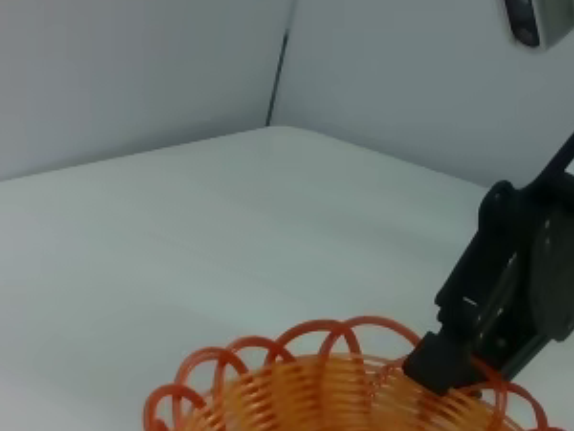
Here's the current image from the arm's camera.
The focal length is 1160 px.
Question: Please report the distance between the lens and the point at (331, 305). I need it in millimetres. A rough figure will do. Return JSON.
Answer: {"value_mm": 581}

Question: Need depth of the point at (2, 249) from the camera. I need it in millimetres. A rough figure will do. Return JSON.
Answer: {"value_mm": 559}

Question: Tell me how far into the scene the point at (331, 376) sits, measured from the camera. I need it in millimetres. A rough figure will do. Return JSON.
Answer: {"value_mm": 410}

